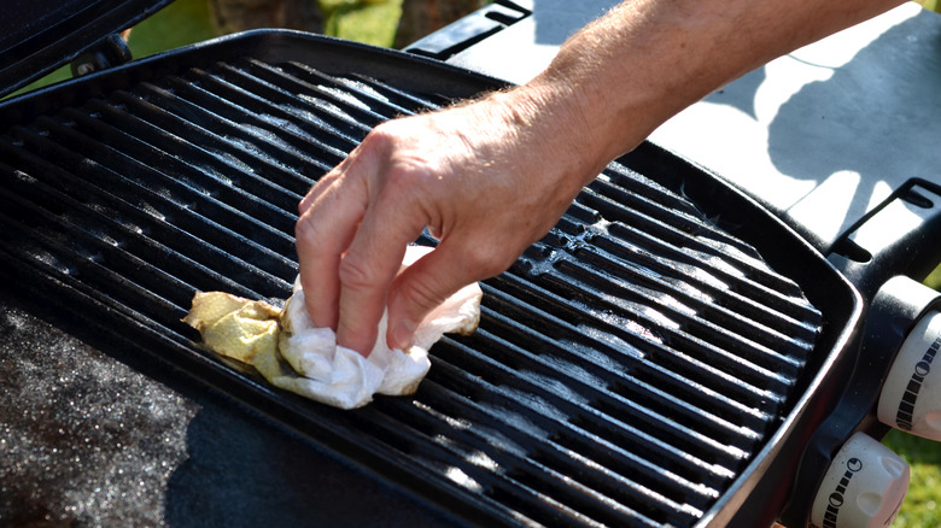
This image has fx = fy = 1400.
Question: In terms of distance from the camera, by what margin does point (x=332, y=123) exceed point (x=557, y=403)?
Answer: 0.174 m

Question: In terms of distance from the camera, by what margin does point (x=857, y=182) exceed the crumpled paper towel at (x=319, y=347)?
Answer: 0.159 m

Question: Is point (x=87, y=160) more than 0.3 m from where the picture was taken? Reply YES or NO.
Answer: YES

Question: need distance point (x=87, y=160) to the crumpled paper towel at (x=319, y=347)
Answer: 0.210 m

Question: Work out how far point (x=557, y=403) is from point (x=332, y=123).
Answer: 0.265 m

